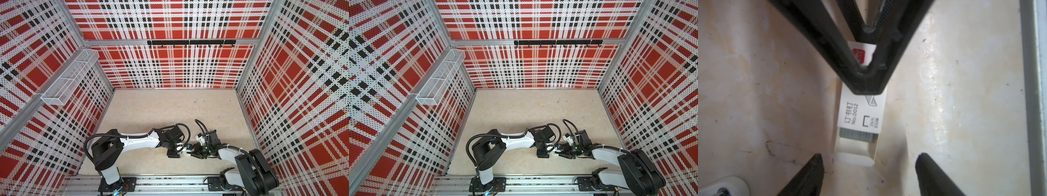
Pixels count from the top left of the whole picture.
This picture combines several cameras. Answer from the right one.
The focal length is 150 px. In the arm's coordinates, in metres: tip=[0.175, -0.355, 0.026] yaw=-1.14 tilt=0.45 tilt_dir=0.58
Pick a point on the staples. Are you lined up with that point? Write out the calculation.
Staples: at (857, 133)
Going straight down, the gripper lands at: (870, 156)
Error right in the image ≈ -0.009 m
Error up in the image ≈ 0.014 m
Image right, in the arm's axes = (cos(yaw), sin(yaw)) = (cos(-1.14), sin(-1.14)) = (0.418, -0.909)
Image up, in the arm's axes = (-sin(yaw), cos(yaw)) = (0.909, 0.418)
Move = error right × image right + error up × image up = -0.009 × (0.418, -0.909) + 0.014 × (0.909, 0.418) = (0.009, 0.014) m
New position = tip + move = (0.175, -0.355) + (0.009, 0.014) = (0.184, -0.341) m
Length of the move = √(0.009² + 0.014²) = 0.017 m
Lined up (within 0.02 m)? 0.017 < 0.02, so yes
